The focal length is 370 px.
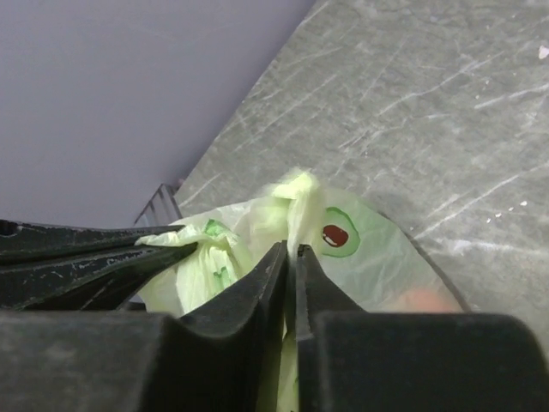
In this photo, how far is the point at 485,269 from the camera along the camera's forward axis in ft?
0.946

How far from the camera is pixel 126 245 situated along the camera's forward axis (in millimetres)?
186

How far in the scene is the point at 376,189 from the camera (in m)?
0.378

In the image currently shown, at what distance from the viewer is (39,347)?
1.32 inches

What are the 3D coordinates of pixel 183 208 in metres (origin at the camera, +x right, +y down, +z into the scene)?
(-0.146, 0.003, 0.614)

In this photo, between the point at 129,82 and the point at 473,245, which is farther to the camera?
the point at 129,82

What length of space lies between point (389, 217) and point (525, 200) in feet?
0.387

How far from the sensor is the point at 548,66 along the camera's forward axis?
0.965 ft

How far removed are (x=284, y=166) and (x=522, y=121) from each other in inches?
10.62

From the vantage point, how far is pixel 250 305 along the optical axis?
8.5 cm

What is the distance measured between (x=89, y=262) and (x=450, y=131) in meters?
0.314

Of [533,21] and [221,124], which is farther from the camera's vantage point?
[221,124]

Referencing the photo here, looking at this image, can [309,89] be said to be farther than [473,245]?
Yes

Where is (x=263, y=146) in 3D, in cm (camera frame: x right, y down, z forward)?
(-1.4, -8.2, 51.8)

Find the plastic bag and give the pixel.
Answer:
(232, 230)

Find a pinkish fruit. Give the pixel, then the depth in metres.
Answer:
(425, 299), 0.279 metres

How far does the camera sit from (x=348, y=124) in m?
0.427

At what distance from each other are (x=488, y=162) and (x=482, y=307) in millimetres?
123

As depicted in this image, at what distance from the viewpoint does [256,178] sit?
20.11 inches
